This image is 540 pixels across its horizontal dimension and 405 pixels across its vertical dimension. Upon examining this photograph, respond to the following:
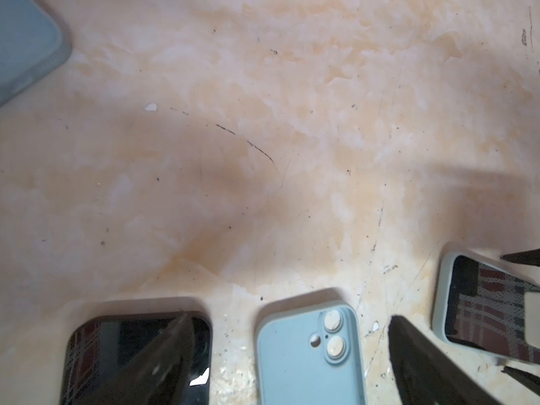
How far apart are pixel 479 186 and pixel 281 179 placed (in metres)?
0.213

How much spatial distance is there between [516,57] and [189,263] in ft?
1.388

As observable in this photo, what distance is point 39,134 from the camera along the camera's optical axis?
0.143 metres

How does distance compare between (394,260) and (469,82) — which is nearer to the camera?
(394,260)

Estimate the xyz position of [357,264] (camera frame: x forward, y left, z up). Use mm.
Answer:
(178, -71, -47)

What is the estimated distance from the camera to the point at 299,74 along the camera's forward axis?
0.183 metres

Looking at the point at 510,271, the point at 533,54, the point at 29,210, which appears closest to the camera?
the point at 29,210

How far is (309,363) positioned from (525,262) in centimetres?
22.6

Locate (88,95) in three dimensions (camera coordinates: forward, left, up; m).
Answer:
(0.150, 0.109, 0.061)

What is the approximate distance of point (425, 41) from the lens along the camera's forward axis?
0.219m

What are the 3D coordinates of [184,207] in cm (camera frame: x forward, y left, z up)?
(15.5, 5.5, -0.3)

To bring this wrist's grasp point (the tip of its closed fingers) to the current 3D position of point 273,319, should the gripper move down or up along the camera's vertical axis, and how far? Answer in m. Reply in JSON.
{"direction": "down", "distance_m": 0.022}

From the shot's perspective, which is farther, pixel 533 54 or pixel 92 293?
pixel 533 54

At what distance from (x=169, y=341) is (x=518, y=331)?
31.7 cm

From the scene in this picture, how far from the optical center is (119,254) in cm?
14.5

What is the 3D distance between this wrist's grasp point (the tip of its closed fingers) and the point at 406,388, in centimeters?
4.6

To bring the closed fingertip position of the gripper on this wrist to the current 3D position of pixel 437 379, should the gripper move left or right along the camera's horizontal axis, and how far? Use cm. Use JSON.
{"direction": "right", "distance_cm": 3.9}

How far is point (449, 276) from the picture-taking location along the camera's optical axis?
18.6cm

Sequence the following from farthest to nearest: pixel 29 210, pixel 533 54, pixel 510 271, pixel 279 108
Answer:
pixel 533 54 > pixel 510 271 > pixel 279 108 > pixel 29 210

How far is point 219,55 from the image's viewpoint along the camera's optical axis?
0.558 feet

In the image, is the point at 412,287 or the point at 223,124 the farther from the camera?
the point at 412,287

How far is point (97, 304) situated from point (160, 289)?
3.2cm

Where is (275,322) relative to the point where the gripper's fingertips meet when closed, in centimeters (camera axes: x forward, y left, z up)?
(5.6, 0.4, -2.3)

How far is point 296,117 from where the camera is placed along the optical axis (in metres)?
0.179

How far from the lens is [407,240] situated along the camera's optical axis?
192 mm

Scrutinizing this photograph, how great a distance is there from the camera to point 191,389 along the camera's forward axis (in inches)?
5.41

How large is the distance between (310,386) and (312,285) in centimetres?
6.3
